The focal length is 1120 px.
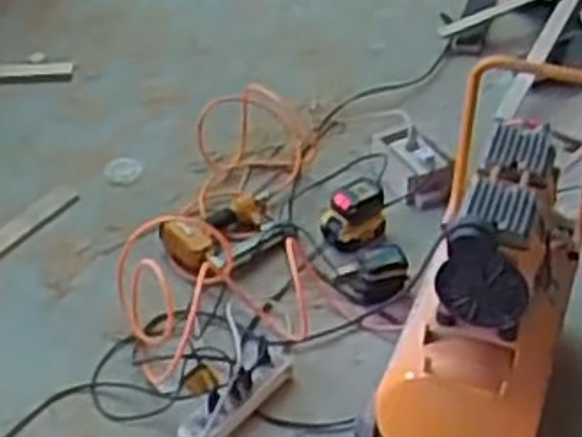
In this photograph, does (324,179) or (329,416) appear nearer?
(329,416)

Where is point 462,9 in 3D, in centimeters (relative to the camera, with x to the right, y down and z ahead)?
(43.3, -52.7, 280.8)

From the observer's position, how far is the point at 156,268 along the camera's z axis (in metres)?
1.971

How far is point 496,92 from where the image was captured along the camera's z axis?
2.398 meters

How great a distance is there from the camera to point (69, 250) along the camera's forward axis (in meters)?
2.132

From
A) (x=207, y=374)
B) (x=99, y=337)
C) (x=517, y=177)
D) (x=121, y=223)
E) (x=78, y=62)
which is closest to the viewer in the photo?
(x=517, y=177)

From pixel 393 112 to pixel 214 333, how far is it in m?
0.744

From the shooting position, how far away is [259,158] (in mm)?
2366

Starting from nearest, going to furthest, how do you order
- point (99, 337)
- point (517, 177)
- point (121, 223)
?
point (517, 177)
point (99, 337)
point (121, 223)

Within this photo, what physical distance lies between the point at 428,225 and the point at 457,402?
657 mm

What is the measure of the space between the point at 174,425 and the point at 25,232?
1.795ft

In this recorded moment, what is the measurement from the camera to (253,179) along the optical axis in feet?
7.578

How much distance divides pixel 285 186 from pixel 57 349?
0.567 m

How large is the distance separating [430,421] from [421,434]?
0.023 meters

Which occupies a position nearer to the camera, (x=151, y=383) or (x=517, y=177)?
(x=517, y=177)

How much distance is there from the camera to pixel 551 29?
8.593 ft

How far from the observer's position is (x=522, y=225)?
1.455 meters

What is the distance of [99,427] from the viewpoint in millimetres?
1819

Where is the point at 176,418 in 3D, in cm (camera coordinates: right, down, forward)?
(-18.6, 32.3, 180.9)

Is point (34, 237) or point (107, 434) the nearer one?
point (107, 434)

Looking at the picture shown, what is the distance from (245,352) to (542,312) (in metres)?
0.540

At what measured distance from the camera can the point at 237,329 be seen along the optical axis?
6.478 ft

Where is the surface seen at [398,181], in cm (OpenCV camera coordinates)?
(21.4, -7.4, 221.0)
